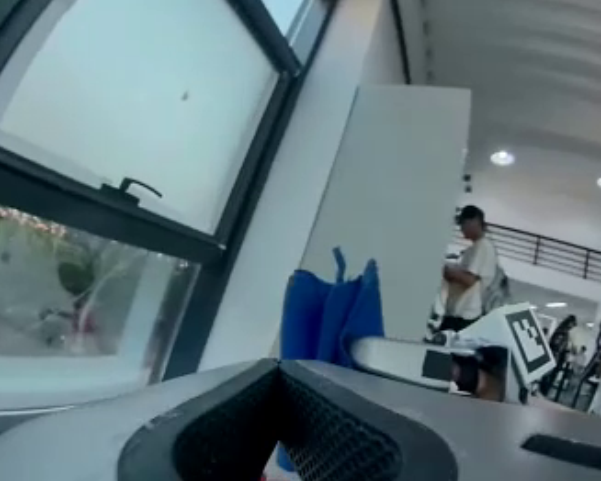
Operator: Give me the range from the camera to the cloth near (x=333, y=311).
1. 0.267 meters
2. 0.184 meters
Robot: 2
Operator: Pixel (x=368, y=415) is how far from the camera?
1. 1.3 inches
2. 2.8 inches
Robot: 2
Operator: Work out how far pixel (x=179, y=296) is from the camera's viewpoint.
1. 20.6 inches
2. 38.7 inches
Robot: 2
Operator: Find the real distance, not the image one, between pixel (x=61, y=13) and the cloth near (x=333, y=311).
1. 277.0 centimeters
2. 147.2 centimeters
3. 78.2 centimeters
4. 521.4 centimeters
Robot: 3
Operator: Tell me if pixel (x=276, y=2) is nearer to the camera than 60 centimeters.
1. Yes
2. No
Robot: 2
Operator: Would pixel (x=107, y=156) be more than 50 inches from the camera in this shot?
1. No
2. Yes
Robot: 1
